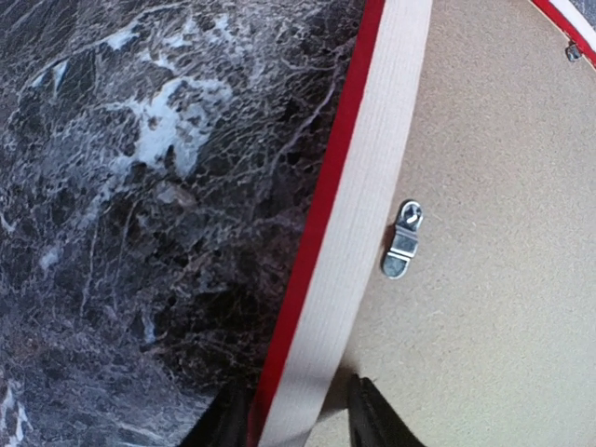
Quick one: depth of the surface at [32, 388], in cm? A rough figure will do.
8 cm

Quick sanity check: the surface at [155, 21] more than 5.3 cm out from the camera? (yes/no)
yes

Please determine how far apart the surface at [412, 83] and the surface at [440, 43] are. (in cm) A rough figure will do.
3 cm

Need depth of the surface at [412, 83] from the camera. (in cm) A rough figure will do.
7 cm

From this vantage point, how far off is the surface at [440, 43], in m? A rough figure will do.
0.09 m

